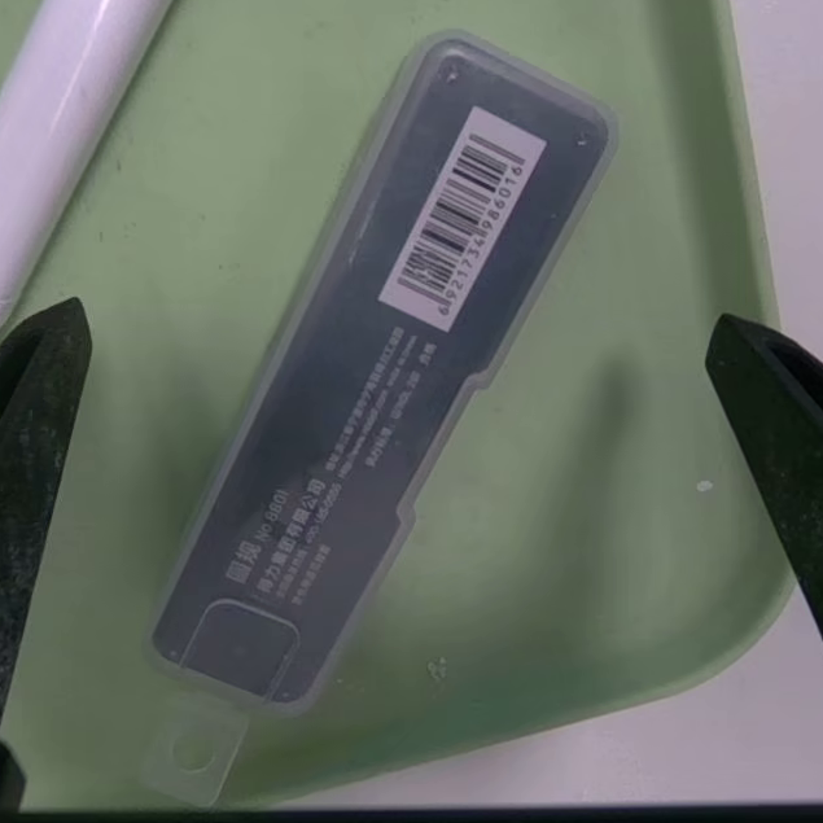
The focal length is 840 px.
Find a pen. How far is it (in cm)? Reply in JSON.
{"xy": [33, 136], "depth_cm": 12.9}
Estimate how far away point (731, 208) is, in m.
0.15
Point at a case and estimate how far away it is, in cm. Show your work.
Location: (292, 475)
Opposite edges: (222, 686), (527, 69)
Size in pixels = √((527 − 222)² + (686 − 69)²) = 688 px
Actual size ≈ 12.4 cm
Distance from the camera = focal length × actual size / size in pixels = 840 × 12.4 / 688 = 15.1 cm
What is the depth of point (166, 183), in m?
0.15
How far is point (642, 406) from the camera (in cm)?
16.0
